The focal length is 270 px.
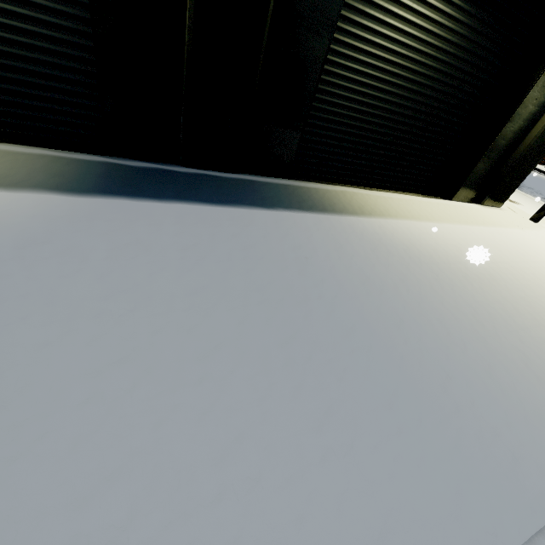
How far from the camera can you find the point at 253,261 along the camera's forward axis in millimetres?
2961

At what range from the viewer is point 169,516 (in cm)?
129

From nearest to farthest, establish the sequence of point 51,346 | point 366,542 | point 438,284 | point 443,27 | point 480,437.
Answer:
1. point 366,542
2. point 51,346
3. point 480,437
4. point 438,284
5. point 443,27

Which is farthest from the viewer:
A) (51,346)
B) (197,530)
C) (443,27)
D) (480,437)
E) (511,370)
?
(443,27)

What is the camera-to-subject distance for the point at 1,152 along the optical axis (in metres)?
3.29

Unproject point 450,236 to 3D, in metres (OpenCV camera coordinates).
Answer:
(3.36, -0.68, 5.13)

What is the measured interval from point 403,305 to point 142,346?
265 cm

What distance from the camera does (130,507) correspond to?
128cm

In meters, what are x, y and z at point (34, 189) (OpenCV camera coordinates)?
(-2.53, -0.88, 2.89)

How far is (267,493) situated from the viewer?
4.77 ft

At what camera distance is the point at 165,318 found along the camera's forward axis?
2.11 metres

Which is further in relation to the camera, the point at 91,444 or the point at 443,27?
the point at 443,27

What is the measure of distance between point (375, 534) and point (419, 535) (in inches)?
10.4

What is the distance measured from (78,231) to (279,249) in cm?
205

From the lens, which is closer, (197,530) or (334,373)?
(197,530)

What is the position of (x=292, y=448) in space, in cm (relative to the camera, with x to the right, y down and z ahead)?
(12, 106, 165)

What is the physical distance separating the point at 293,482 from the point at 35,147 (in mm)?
4755

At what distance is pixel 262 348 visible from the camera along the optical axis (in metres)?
2.13

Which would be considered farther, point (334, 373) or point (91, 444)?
point (334, 373)

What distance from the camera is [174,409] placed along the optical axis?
5.41ft

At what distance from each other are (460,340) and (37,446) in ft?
11.4

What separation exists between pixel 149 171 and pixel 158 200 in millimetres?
842

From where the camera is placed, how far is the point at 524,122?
6355mm
